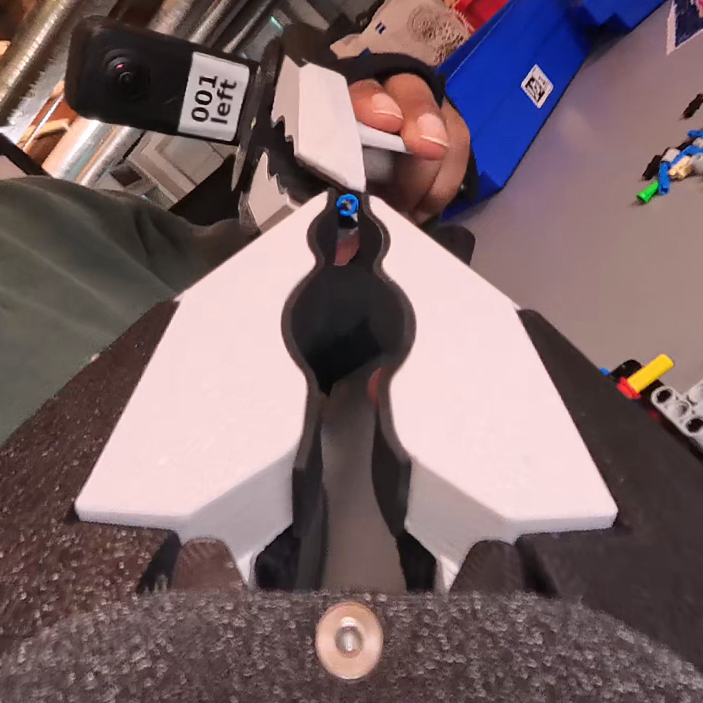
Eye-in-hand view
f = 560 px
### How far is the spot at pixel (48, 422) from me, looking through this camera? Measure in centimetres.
roughly 8 cm

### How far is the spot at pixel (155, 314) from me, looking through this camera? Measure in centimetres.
roughly 9 cm

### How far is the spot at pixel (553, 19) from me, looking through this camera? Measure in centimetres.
roughly 54 cm

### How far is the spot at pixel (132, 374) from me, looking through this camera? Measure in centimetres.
roughly 8 cm

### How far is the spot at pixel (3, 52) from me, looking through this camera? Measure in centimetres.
roughly 375 cm

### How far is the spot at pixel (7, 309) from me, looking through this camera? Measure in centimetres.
roughly 30 cm

